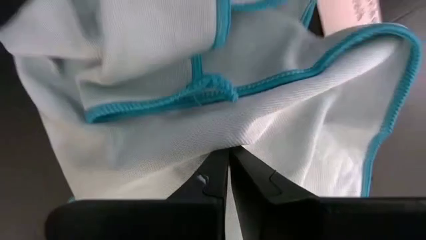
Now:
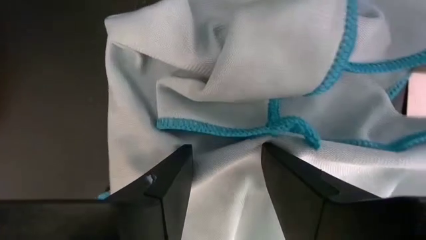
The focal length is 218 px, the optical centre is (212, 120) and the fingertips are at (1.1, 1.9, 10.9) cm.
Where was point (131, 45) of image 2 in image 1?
[33, 52]
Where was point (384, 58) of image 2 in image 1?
out of view
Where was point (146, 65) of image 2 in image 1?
[64, 68]
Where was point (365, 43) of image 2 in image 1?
out of view
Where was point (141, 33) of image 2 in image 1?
[35, 38]
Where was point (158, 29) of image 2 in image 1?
[47, 30]
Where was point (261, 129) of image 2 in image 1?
[182, 91]
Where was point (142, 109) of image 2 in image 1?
[70, 111]
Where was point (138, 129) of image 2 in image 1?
[72, 130]
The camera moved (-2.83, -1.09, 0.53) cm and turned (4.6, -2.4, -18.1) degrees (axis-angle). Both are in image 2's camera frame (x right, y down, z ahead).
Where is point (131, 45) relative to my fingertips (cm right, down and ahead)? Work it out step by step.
Same point in image 1: (33, 52)
Lens distortion: small
Without the rotation = (33, 52) rotated by (-4.6, 2.4, 18.1) degrees = (78, 25)
Parallax in x = 78 − 131 = -53 px
Pixels from centre = 78 − 212 = -134 px
Depth = (focal length × move right − pixels from centre × move ahead) ÷ parallax = (218 × (-2.83) − (-134) × 0.53) ÷ (-53) = (-616.94 − (-71.02)) ÷ (-53) = -545.92 ÷ (-53) = 10.3 cm
Right of the camera = (x − centre x) × depth ÷ focal length = (131 − 212) × 10.3 ÷ 218 = -3.8 cm
Down from the camera = (y − centre y) × depth ÷ focal length = (45 − 120) × 10.3 ÷ 218 = -3.5 cm
From the fingertips = (right, down, depth) − fingertips = (-3.8, -3.5, 10.3) − (1.1, 1.9, 10.9) = (-4.9, -5.4, -0.6) cm
If I closed now, would that point be between the fingertips? no
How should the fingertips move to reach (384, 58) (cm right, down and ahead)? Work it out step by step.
Same point in image 1: out of view, so can't triangulate
Estimated depth ≈ 11.3 cm
Right of the camera ≈ 9.1 cm
Down from the camera ≈ -3.3 cm
From the fingertips = (right, down, depth) − fingertips = (9.1, -3.3, 11.3) − (1.1, 1.9, 10.9) = (8.0, -5.2, 0.4) cm
If I closed now, would that point be between the fingertips? no
